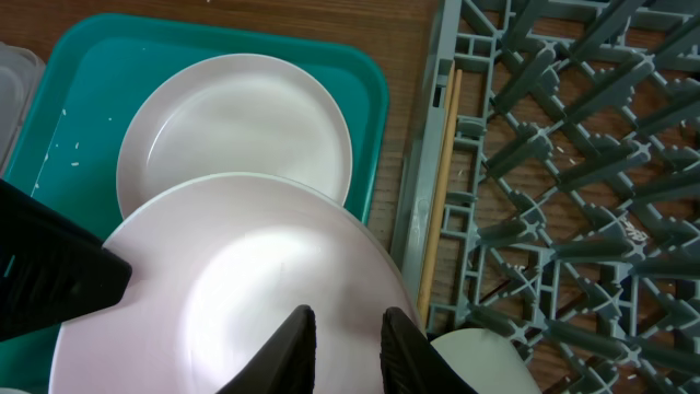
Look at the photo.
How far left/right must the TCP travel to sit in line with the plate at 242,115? 0.090 meters to the left, more or less.
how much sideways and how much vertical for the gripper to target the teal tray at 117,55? Roughly 0.213 meters to the left and 0.054 meters up.
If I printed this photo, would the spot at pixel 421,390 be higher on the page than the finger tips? No.
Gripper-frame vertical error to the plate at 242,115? Estimate: 0.008 meters up.
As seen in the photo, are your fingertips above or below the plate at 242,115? The fingertips appear below the plate at 242,115 in the photo.
